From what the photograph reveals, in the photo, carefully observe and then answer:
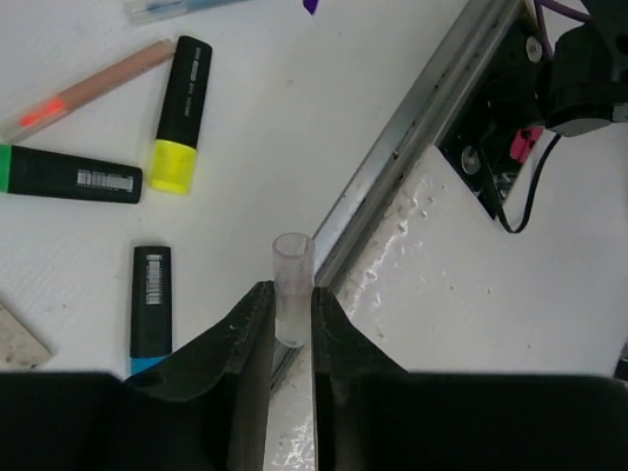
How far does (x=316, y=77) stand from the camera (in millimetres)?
370

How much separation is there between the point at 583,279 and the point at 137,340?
0.583 metres

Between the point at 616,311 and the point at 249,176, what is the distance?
2.046 feet

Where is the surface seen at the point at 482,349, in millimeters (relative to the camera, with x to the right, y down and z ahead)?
(188, 127, 512)

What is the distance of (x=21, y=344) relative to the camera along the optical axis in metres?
0.261

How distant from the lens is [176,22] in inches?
12.15

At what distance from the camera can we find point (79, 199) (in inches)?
10.89

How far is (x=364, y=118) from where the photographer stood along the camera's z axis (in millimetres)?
400

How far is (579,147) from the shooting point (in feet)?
1.944

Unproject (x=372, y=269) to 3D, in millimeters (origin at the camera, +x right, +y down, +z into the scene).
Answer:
(53, 30, 417)

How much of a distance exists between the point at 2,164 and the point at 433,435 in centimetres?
28.5

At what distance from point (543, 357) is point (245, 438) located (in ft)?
1.936

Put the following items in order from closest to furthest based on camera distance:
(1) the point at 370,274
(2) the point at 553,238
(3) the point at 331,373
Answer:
(3) the point at 331,373 < (1) the point at 370,274 < (2) the point at 553,238

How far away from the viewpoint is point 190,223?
32.2 centimetres

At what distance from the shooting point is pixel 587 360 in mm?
644

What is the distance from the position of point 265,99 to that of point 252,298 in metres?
0.251

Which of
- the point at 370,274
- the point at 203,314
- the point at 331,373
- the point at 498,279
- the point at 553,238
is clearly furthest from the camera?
the point at 553,238

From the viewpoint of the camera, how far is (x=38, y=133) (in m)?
0.269

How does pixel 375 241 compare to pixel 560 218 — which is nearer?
pixel 375 241

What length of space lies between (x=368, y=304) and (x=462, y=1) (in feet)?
1.026

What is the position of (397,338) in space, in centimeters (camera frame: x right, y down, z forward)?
(8.0, 9.8, 43.9)

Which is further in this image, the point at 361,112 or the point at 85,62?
the point at 361,112

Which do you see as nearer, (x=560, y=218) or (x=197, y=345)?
(x=197, y=345)
